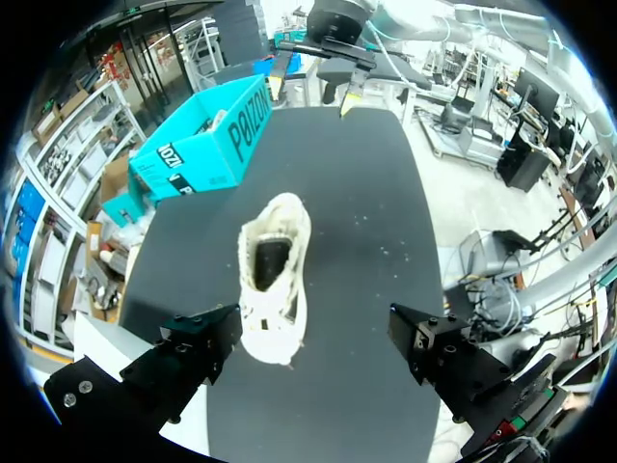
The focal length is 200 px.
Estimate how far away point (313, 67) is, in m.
1.085
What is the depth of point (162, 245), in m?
0.378
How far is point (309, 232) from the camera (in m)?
0.354
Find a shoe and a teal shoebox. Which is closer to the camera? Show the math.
Shoe: at (273, 241), depth ≈ 27.1 cm
Teal shoebox: at (185, 159), depth ≈ 35.1 cm
Depths: 27.1 < 35.1
Closer: shoe
